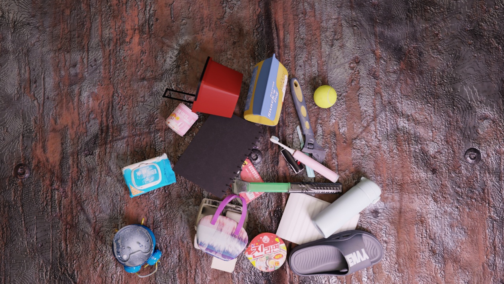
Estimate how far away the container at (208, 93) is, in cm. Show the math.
Opposite edges: (169, 88), (227, 117)
Physical size ≈ 18.0 cm
Apparent size = √((227 - 169)² + (117 - 88)²) = 65 px
Focal length ≈ 360 px
Depth = focal length × physical size / apparent size = 360 × 18.0 / 65 = 99.7 cm
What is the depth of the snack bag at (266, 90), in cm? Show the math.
Opposite edges: (274, 54), (259, 123)
Physical size ≈ 19.3 cm
Apparent size = √((274 - 259)² + (123 - 54)²) = 71 px
Depth = focal length × physical size / apparent size = 360 × 19.3 / 71 = 97.9 cm
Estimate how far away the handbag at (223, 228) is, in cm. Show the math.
Opposite edges: (228, 195), (228, 260)
Physical size ≈ 17.3 cm
Apparent size = 260 - 195 = 65 px
Depth = focal length × physical size / apparent size = 360 × 17.3 / 65 = 95.8 cm
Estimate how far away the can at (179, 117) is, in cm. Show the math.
Opposite edges: (190, 109), (172, 130)
Physical size ≈ 8.0 cm
Apparent size = √((190 - 172)² + (130 - 109)²) = 28 px
Depth = focal length × physical size / apparent size = 360 × 8.0 / 28 = 102.9 cm
